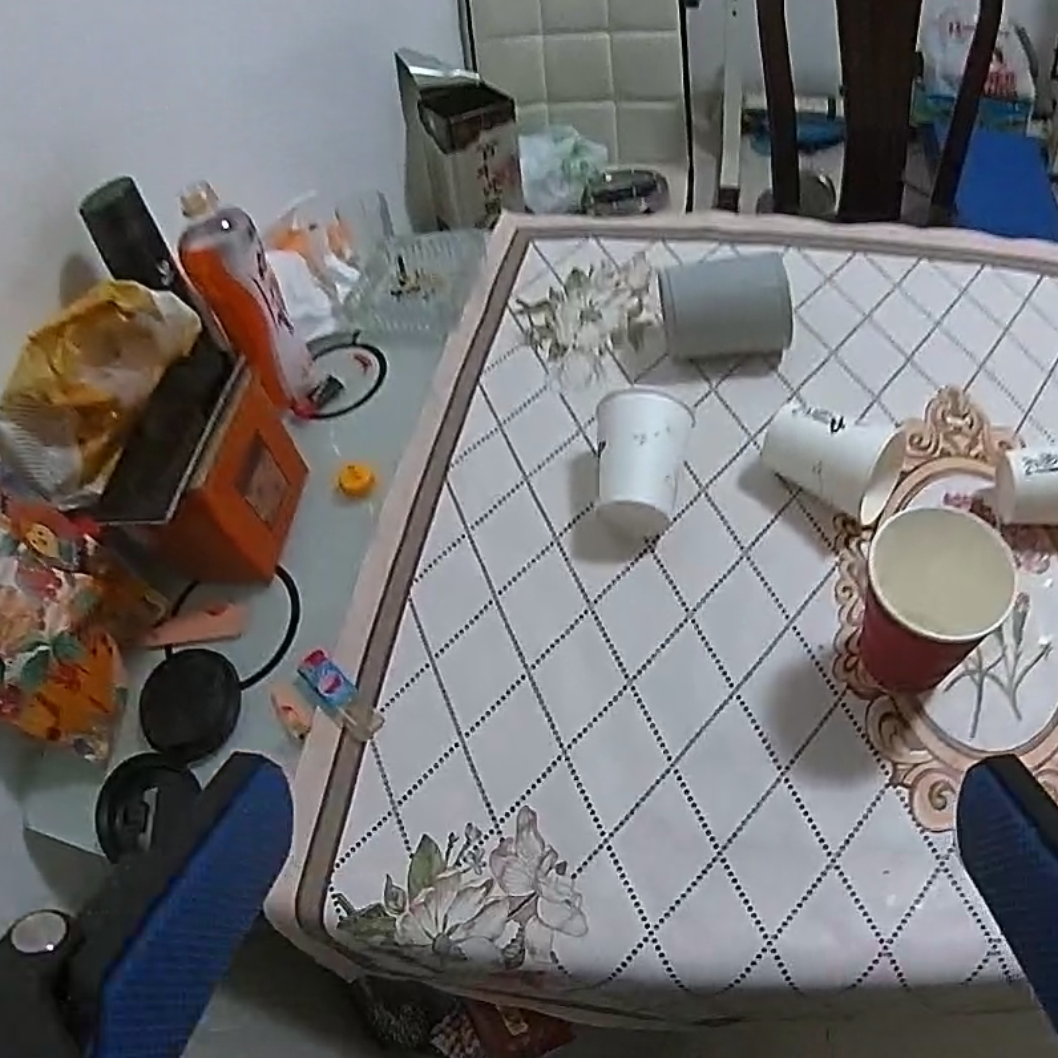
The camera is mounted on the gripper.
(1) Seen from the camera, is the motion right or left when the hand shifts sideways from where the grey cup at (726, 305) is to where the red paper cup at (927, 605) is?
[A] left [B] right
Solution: B
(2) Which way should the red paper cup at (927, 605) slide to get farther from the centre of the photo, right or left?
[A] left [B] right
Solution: B
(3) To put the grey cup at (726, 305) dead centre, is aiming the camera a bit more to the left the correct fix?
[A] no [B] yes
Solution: A
